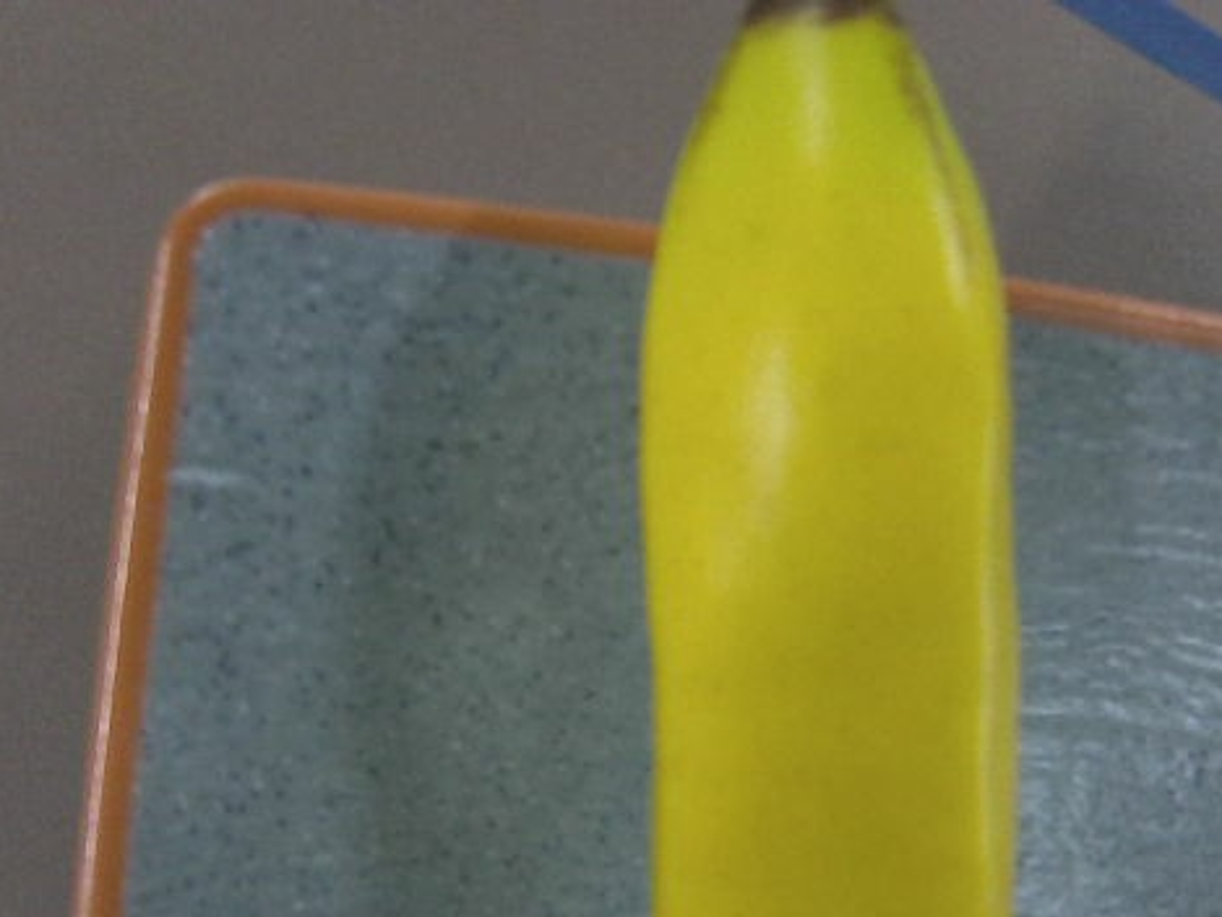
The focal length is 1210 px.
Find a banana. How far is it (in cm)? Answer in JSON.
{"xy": [824, 337], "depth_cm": 10.5}
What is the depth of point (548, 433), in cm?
13.3
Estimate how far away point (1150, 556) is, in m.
0.15
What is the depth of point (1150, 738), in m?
0.16
